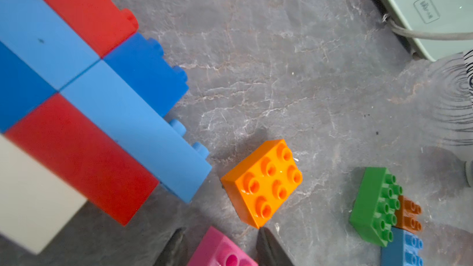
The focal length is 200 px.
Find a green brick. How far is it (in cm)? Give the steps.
Location: (377, 204)
Edge pixels: (367, 241), (389, 171)
Size in pixels = sqrt((389 - 367)^2 + (241 - 171)^2) = 73 px
True size ≈ 6.8 cm
Depth = focal length * true size / size in pixels = 200 * 6.8 / 73 = 18.6 cm
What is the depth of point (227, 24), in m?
0.15
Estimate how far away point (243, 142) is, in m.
0.14
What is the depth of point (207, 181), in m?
0.12
